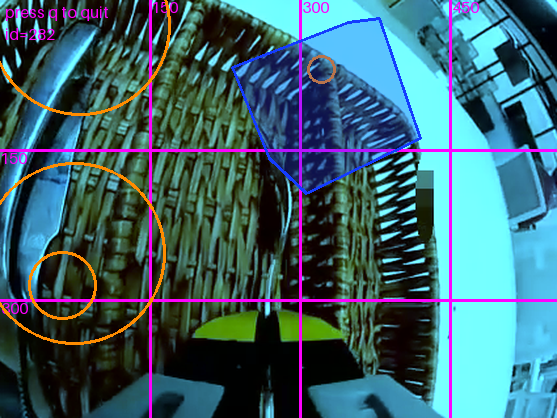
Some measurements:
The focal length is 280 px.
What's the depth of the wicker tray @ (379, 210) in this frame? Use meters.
0.195m
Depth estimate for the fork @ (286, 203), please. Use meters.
0.141m
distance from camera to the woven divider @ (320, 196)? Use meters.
0.130m
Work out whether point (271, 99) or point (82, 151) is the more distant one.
point (271, 99)
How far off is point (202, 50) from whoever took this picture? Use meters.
0.135m
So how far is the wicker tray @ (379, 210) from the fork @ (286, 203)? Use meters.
0.089m
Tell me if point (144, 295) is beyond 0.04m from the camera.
yes
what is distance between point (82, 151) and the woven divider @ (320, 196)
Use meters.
0.113m
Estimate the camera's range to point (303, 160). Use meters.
0.148m
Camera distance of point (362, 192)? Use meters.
0.197m
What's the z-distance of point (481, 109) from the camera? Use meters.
3.209m
